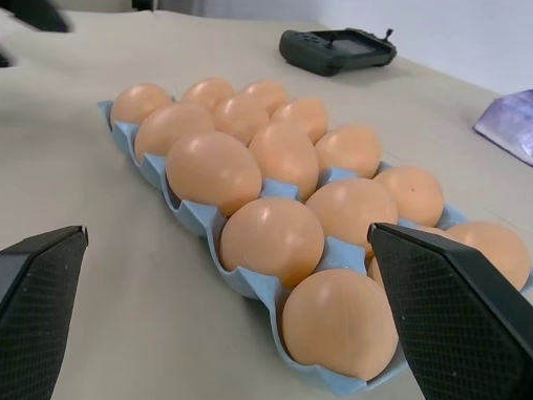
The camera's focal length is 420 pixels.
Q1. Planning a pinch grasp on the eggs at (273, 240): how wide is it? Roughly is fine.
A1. 4 cm.

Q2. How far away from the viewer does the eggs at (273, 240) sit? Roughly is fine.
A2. 18 cm.

